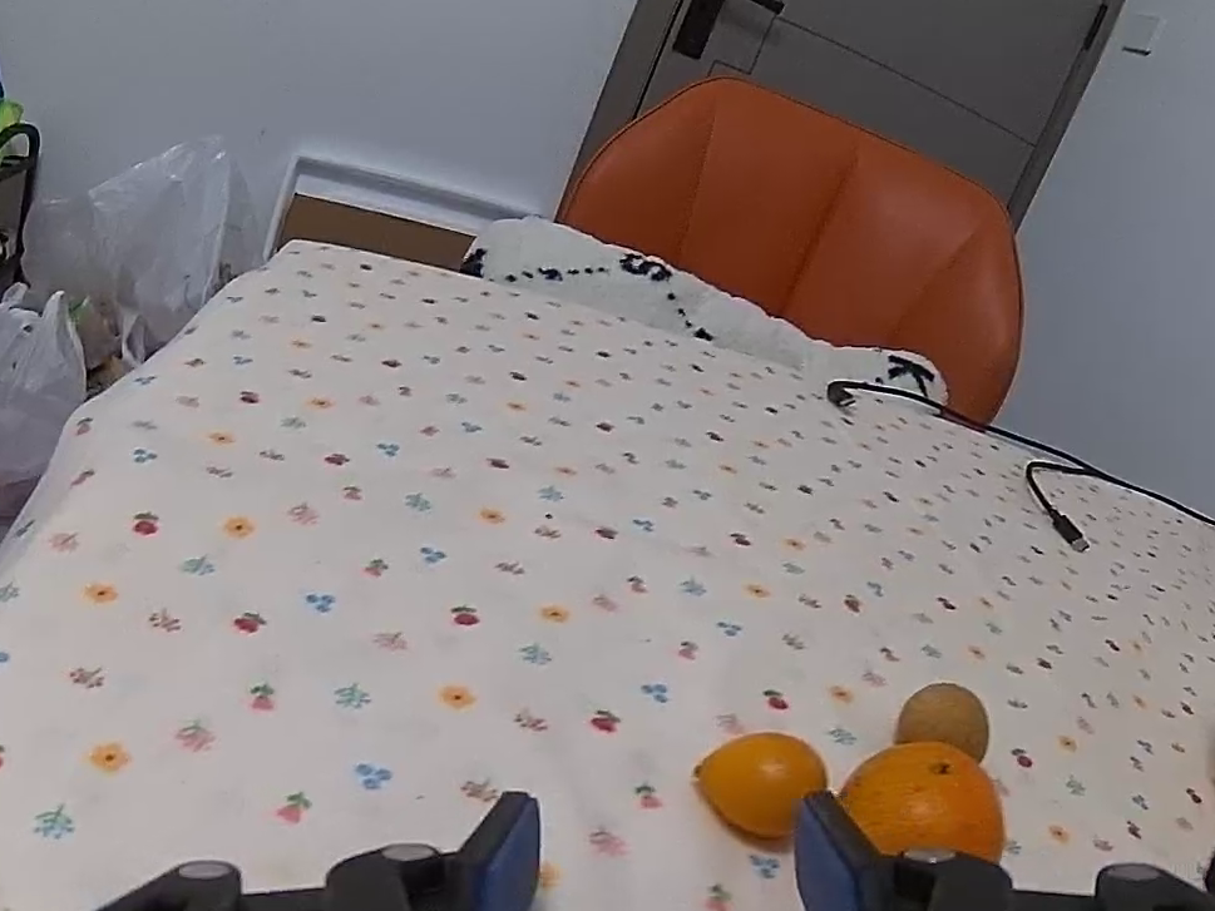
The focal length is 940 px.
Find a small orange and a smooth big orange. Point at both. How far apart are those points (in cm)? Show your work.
Small orange: at (754, 782), depth ~ 20.3 cm
Smooth big orange: at (920, 793), depth ~ 19.2 cm
Gap across the image ~ 3.5 cm
Depth gap = 20.3 - 19.2 = 1.1 cm
Total distance = sqrt(gap across the image**2 + depth gap**2) = sqrt(3.5**2 + 1.1**2) = 3.7 cm
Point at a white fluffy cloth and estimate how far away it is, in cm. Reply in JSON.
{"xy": [552, 256], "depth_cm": 81.0}
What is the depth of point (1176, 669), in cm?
39.6
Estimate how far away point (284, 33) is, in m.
1.279
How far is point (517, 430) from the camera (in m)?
0.337
